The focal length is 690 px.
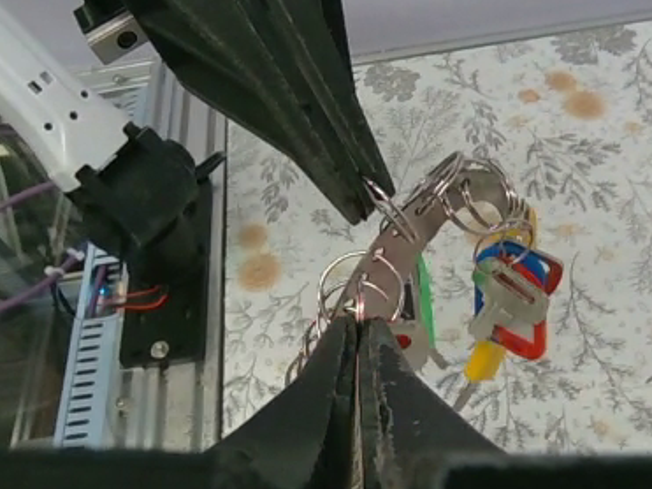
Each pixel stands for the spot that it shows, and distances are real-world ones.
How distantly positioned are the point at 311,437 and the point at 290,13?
101mm

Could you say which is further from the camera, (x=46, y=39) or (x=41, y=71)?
(x=46, y=39)

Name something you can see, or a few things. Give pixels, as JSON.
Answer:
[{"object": "green tag", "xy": [415, 291]}]

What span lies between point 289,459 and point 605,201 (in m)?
0.579

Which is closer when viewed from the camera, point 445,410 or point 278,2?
point 445,410

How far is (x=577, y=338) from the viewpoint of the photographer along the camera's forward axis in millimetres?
522

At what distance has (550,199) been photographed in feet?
1.979

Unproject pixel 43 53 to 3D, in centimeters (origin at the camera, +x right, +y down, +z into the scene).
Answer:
(-19.3, -13.0, 47.9)

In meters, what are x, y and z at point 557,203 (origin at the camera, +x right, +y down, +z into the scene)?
(0.206, -0.037, 0.599)

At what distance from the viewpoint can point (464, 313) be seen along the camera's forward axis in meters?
0.551

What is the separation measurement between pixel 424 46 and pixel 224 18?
2.128ft

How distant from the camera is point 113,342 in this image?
589 millimetres

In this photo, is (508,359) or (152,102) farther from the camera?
(152,102)

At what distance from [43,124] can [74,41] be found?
1.190ft

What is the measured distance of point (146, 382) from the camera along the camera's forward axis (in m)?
0.564

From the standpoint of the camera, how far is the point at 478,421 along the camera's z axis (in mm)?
498

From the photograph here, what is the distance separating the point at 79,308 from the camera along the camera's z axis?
618 millimetres

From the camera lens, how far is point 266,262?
613 mm
